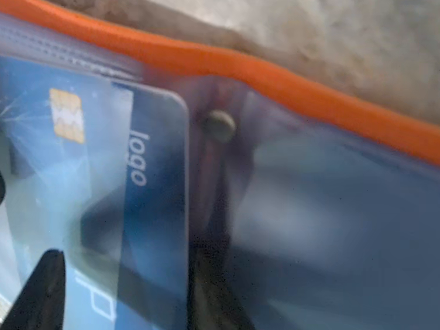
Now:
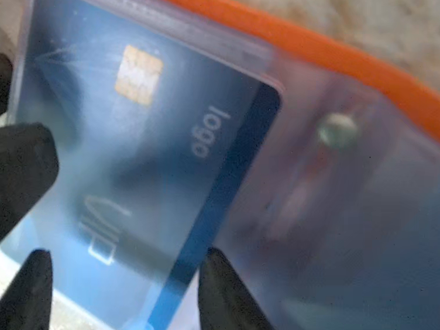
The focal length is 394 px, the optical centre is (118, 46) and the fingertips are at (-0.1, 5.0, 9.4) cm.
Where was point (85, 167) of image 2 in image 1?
[60, 216]
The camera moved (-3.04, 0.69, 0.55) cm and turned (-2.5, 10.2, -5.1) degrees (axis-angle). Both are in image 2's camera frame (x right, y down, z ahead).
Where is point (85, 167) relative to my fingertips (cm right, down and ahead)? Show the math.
Same point in image 1: (60, 216)
Lens distortion: small
Corrected for the turn = (60, 216) rotated by (2.5, -10.2, 5.1) degrees = (-27, 194)
Parallax in x = -27 - 85 = -112 px
Pixels from centre = -27 - 118 = -145 px
Depth = (focal length * move right - pixels from centre * move ahead) / parallax = (394 * (-3.04) - (-145) * 0.55) / (-112) = (-1197.76 - (-79.75)) / (-112) = -1118.01 / (-112) = 10.0 cm
Right of the camera ~ -0.8 cm
Down from the camera ~ 2.9 cm
Offset = (right, down, depth) - fingertips = (-0.8, 2.9, 10.0) - (-0.1, 5.0, 9.4) = (-0.7, -2.1, 0.6) cm
Would closing now pinch that exact spot? maybe
